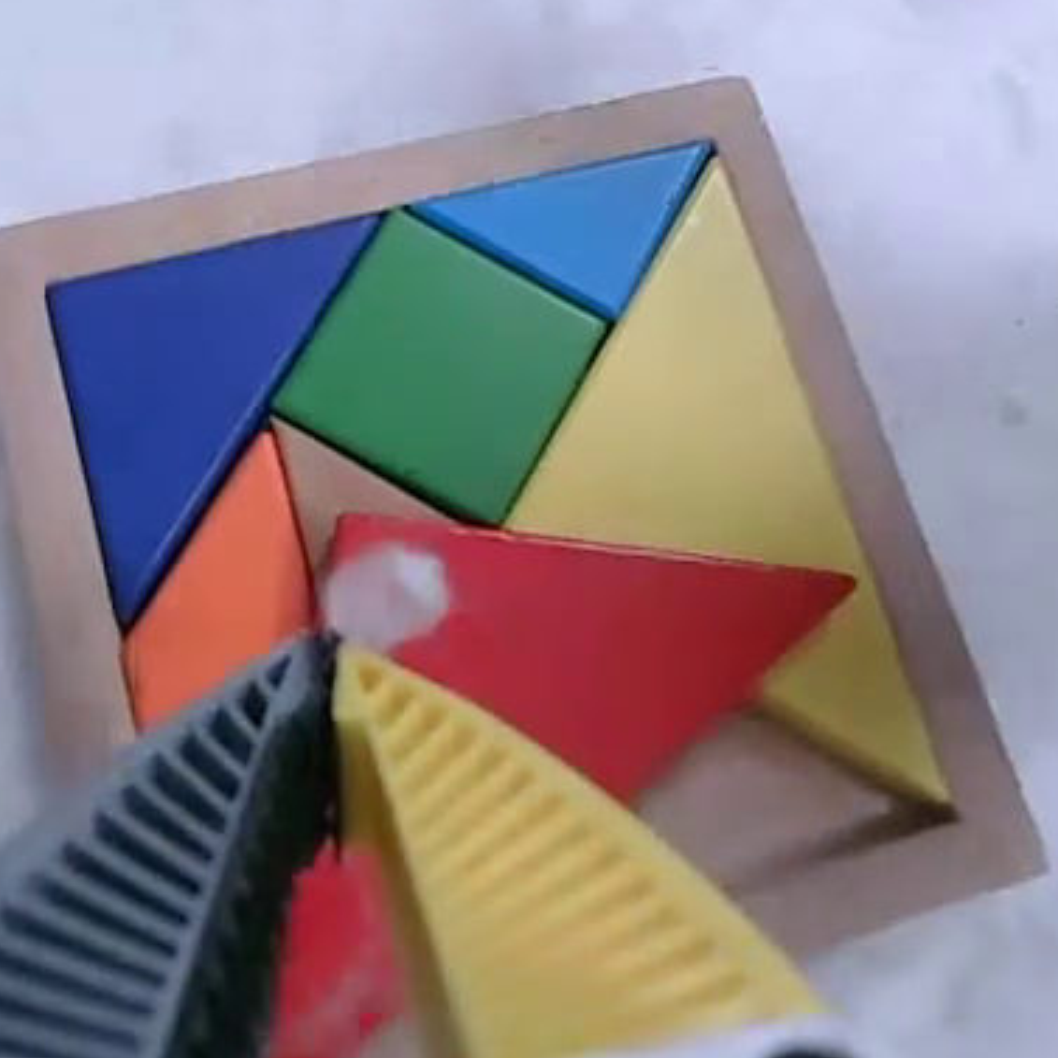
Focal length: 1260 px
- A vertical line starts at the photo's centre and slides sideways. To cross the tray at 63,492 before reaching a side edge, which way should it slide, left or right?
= left
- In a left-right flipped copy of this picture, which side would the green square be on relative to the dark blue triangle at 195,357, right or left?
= left
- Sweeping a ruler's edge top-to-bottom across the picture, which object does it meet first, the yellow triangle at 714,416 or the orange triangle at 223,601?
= the yellow triangle
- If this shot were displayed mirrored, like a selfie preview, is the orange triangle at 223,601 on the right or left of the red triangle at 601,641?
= right
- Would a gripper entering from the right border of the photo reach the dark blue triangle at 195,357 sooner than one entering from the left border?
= no
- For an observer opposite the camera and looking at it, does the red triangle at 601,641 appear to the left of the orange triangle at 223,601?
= yes
